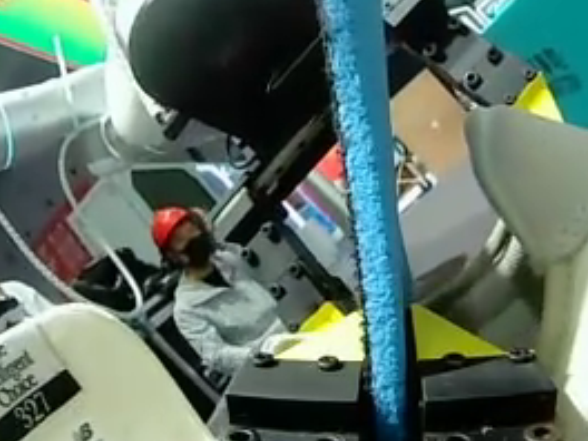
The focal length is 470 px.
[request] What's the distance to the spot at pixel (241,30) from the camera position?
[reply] The depth is 16.1 cm.
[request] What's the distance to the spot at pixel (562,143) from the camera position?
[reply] The depth is 9.1 cm.
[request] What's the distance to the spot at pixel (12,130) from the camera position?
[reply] The depth is 53.8 cm.
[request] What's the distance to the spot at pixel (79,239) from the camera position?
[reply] The depth is 506.9 cm.
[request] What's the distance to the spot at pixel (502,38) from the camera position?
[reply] The depth is 37.2 cm.
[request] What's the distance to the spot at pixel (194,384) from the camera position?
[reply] The depth is 205.0 cm.
